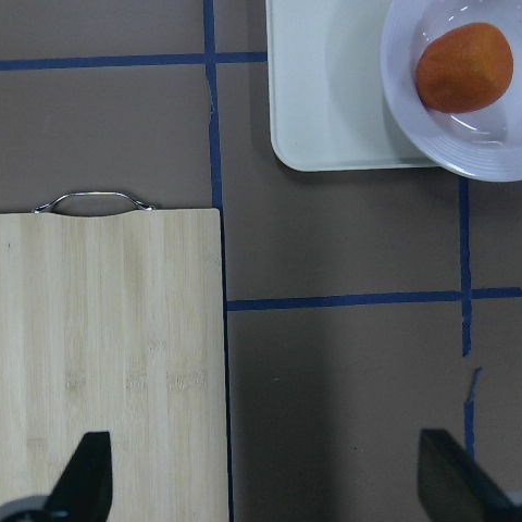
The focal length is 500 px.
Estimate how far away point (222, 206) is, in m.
0.48
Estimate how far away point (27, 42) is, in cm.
47.8
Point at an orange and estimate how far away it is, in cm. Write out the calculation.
Location: (465, 65)
Endpoints: (451, 31), (477, 109)
Size in the image = √((477 − 451)² + (109 − 31)²) = 82 px
Physical size ≈ 7.0 cm
Distance = focal length × physical size ÷ size in the image = 500 × 7.0 ÷ 82 = 42.7 cm
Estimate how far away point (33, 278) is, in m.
0.47
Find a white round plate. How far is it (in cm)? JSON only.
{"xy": [512, 140], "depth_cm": 49.2}
